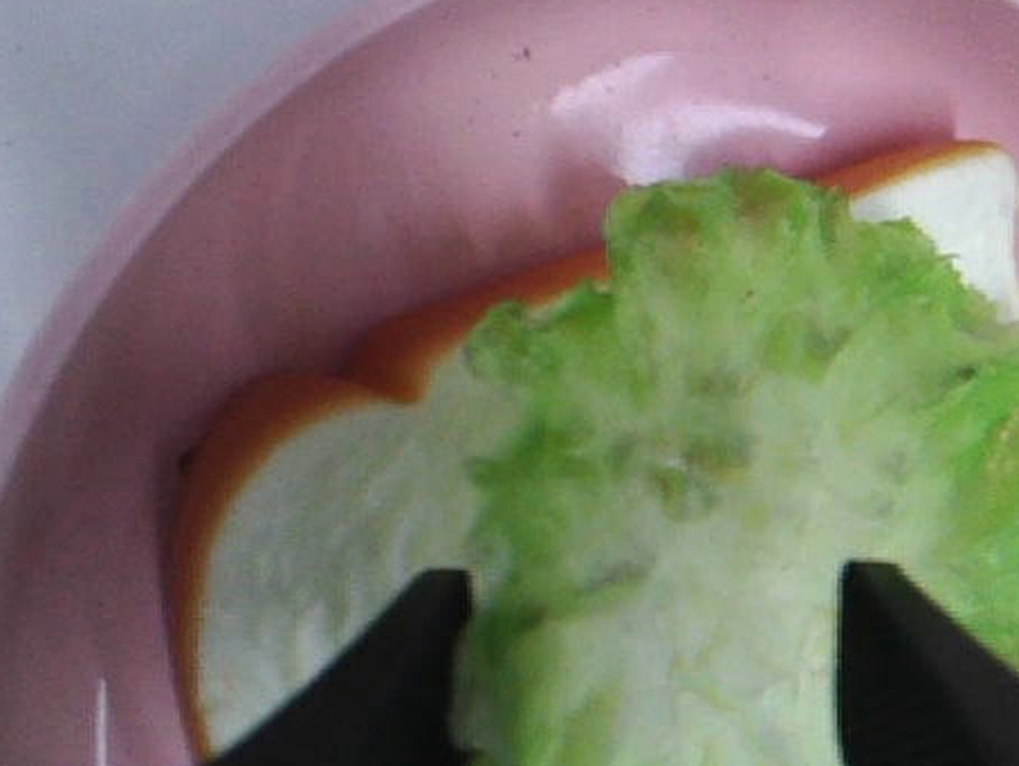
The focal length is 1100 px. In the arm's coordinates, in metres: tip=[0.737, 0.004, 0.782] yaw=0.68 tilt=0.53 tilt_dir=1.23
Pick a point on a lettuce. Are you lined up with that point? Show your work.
Lettuce: at (786, 396)
Going straight down, the gripper lands at: (585, 598)
Offset right in the picture ≈ 0.030 m
Offset up in the picture ≈ 0.023 m
Picture right, in the arm's axes = (cos(yaw), sin(yaw)) = (cos(0.68), sin(0.68)) = (0.778, 0.629)
Picture up, in the arm's axes = (-sin(yaw), cos(yaw)) = (-0.629, 0.778)
Move = offset right × picture right + offset up × picture up = 0.030 × (0.778, 0.629) + 0.023 × (-0.629, 0.778) = (0.009, 0.037) m
Goal = tip + move = (0.737, 0.004) + (0.009, 0.037) = (0.746, 0.041) m
Distance to move = √(0.009² + 0.037²) = 0.038 m
Lined up (within 0.02 m)? 0.038 ≥ 0.02, so no
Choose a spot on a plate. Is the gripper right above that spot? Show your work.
Plate: at (447, 142)
Going straight down, the gripper lands at: (585, 598)
Offset right in the picture ≈ -0.010 m
Offset up in the picture ≈ 0.056 m
Picture right, in the arm's axes = (cos(yaw), sin(yaw)) = (cos(0.68), sin(0.68)) = (0.778, 0.629)
Picture up, in the arm's axes = (-sin(yaw), cos(yaw)) = (-0.629, 0.778)
Move = offset right × picture right + offset up × picture up = -0.010 × (0.778, 0.629) + 0.056 × (-0.629, 0.778) = (-0.043, 0.037) m
Goal = tip + move = (0.737, 0.004) + (-0.043, 0.037) = (0.694, 0.041) m
Distance to move = √((-0.043)² + 0.037²) = 0.057 m
Lined up (within 0.02 m)? 0.057 ≥ 0.02, so no
